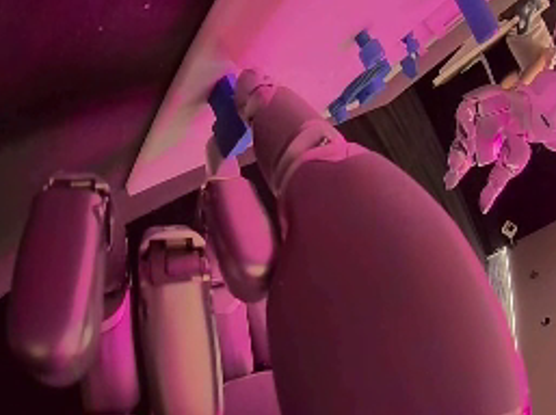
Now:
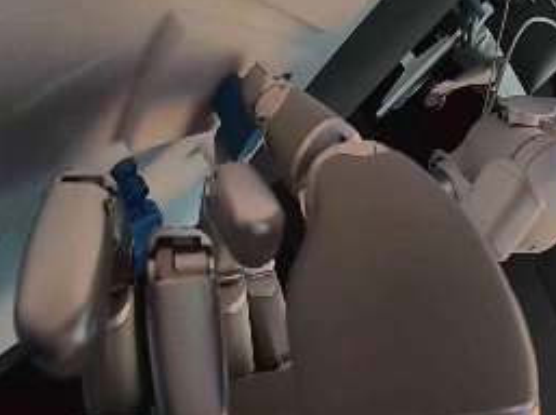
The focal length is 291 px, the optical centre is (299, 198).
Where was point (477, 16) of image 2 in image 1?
[534, 7]
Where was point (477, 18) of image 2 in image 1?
[534, 9]
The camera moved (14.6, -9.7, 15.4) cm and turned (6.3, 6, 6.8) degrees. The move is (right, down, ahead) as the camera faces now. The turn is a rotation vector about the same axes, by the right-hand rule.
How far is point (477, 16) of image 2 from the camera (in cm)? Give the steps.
Same point in image 1: (534, 7)
Lens distortion: too large to triangulate
Estimated depth ~ 100.4 cm
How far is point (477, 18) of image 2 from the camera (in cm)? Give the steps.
Same point in image 1: (534, 9)
Lens distortion: too large to triangulate
Estimated depth ~ 101.5 cm
